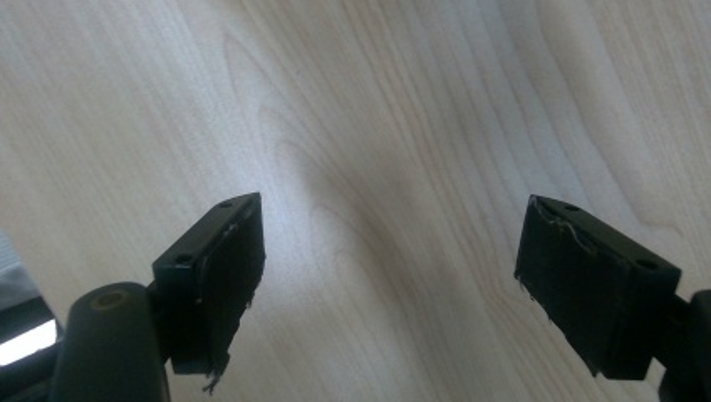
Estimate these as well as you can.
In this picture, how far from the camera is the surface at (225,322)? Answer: about 76 millimeters
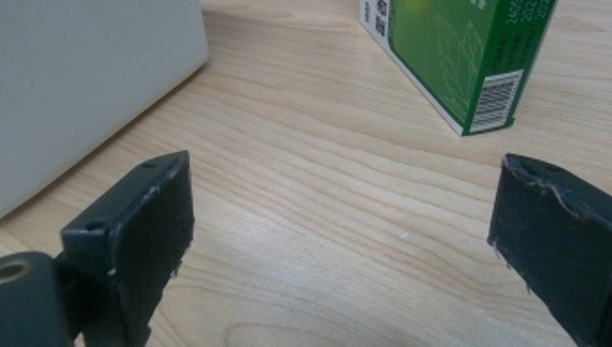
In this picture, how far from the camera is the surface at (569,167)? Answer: about 172 millimeters
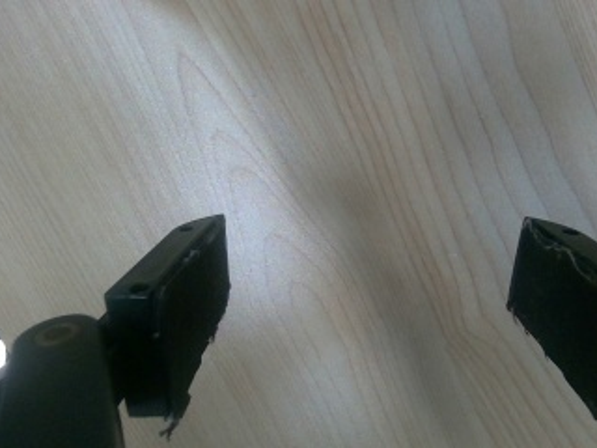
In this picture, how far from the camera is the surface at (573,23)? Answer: about 136 millimeters
